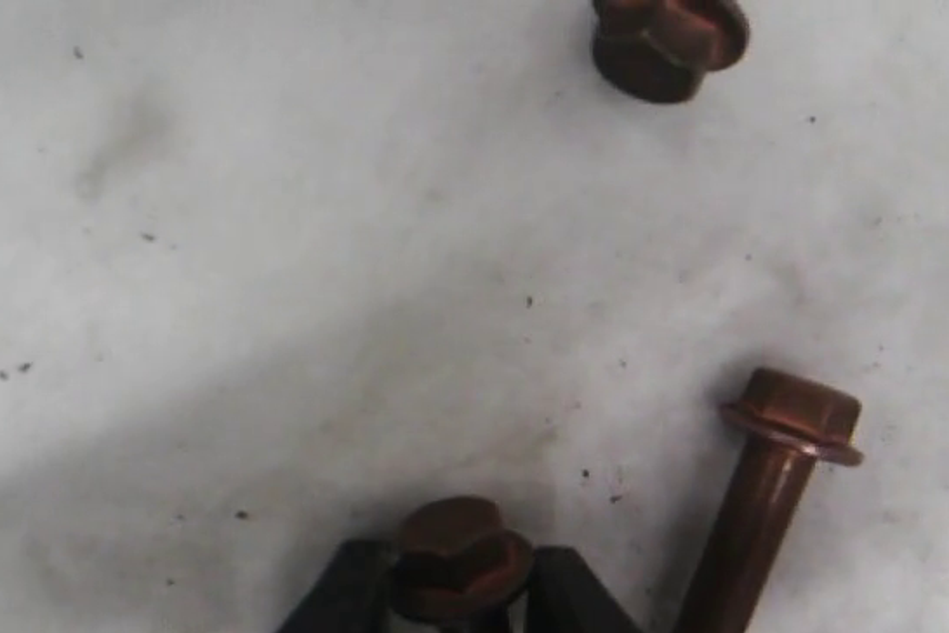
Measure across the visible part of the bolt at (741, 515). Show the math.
True size: about 3.8 cm
Edge pixels: (676, 622), (821, 385)
Apparent size = sqrt((821 - 676)^2 + (622 - 385)^2) = 278 px
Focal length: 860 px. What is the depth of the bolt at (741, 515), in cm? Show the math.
Depth = focal length * true size / apparent size = 860 * 3.8 / 278 = 11.8 cm
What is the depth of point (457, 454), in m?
0.108
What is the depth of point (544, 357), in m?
0.108
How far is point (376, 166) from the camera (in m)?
0.098
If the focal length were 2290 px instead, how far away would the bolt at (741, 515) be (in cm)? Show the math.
Depth = focal length * true size / apparent size = 2290 * 3.8 / 278 = 31.3 cm
